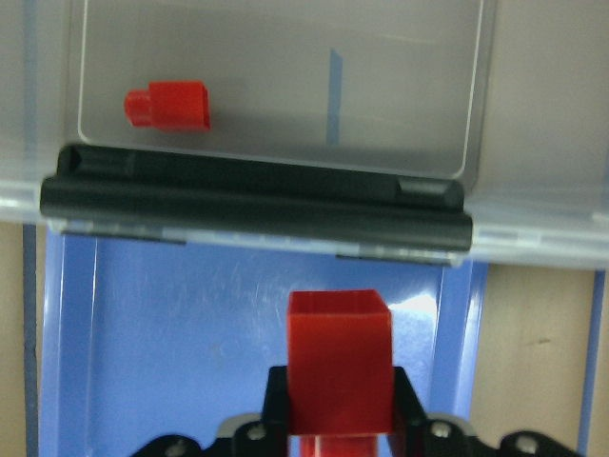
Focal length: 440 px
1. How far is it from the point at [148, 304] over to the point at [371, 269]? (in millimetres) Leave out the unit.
185
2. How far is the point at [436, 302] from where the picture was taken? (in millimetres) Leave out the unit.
375
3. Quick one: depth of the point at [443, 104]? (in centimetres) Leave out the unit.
35.9
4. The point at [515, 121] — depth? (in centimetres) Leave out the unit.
35.3
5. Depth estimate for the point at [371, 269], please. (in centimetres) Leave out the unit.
36.9
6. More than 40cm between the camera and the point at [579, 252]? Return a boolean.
False
